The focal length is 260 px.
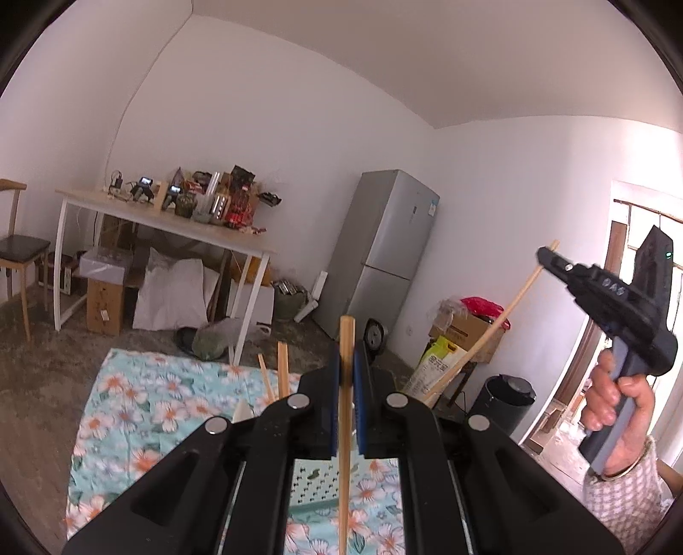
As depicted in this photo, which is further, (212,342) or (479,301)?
(479,301)

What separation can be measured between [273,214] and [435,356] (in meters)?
1.748

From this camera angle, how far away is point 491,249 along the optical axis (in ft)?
6.006

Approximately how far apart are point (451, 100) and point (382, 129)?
2.768ft

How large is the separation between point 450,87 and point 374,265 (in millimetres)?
1942

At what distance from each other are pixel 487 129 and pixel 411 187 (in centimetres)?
113.3

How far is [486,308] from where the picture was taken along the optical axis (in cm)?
155.5

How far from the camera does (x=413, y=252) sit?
2.316 meters

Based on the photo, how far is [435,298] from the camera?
2217 mm

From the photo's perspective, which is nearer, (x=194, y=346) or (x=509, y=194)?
(x=194, y=346)

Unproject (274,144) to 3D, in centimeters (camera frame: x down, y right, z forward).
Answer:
(-126.7, -59.3, 203.1)

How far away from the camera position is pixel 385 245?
7.056 feet

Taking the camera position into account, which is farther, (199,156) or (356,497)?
(199,156)

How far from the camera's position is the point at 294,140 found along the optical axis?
2.096m

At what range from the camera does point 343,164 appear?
7.768 ft

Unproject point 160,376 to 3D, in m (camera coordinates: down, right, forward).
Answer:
(0.165, -0.333, 0.379)

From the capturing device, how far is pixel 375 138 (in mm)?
2421
